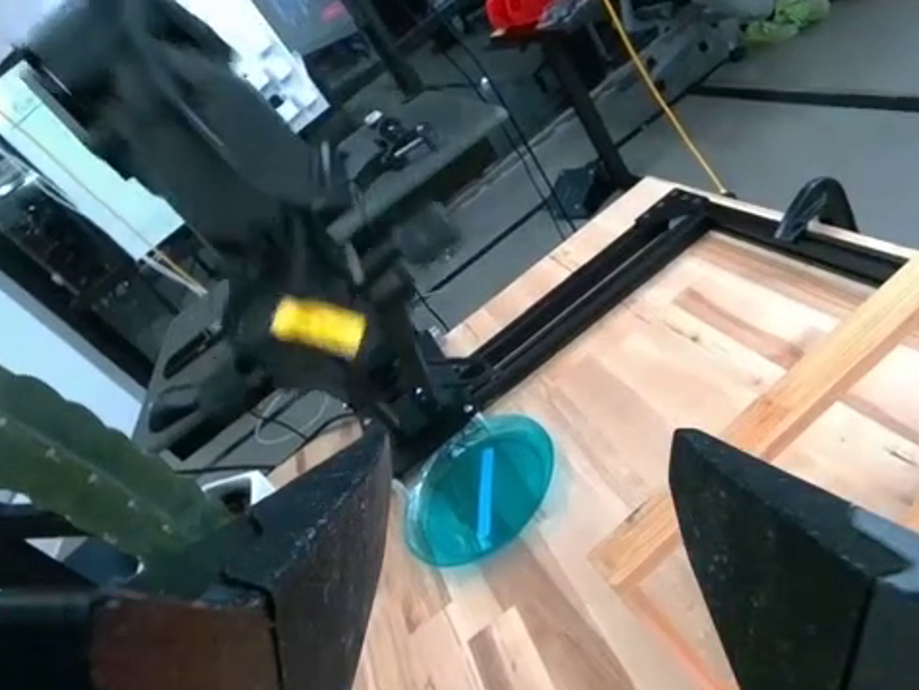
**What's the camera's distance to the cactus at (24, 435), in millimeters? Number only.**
406

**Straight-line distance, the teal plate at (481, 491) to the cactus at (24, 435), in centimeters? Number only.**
35

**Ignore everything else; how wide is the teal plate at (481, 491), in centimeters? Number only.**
16

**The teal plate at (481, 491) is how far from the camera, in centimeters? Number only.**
57

